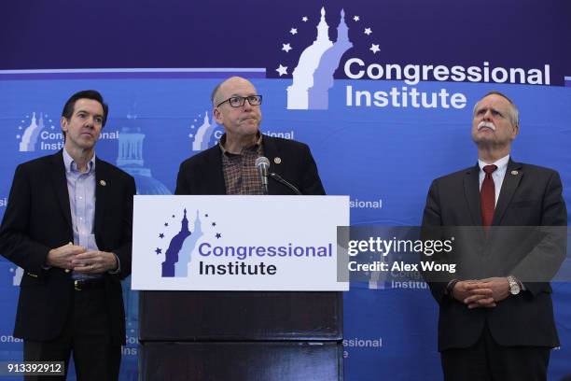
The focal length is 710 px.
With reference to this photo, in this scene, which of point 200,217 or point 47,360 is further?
point 47,360

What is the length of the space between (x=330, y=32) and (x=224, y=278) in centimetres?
235

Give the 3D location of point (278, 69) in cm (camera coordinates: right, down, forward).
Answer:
(-4, -73, 428)

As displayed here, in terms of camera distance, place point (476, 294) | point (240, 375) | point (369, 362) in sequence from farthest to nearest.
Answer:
point (369, 362) → point (476, 294) → point (240, 375)

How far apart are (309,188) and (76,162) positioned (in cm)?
123

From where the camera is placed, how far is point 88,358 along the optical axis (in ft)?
11.2

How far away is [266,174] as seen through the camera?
8.71 ft

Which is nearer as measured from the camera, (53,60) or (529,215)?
(529,215)

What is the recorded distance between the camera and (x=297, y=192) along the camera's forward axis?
2711 mm

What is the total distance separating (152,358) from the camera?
2297mm

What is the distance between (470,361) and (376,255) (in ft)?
2.30

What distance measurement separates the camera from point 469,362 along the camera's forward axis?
10.8ft

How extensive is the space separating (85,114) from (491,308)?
7.51 ft

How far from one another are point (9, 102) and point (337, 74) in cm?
200

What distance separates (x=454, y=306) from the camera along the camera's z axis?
3.33 m

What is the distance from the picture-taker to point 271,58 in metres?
4.29

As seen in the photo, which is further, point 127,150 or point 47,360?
point 127,150

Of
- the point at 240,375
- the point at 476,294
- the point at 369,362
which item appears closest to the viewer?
the point at 240,375

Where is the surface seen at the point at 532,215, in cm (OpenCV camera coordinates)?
(119, 12, 339)

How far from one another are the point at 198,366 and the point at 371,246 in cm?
166

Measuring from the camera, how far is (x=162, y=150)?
4254 mm

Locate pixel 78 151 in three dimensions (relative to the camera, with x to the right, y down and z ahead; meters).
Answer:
(-1.08, -0.20, 3.71)

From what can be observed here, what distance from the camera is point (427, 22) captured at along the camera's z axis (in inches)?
171
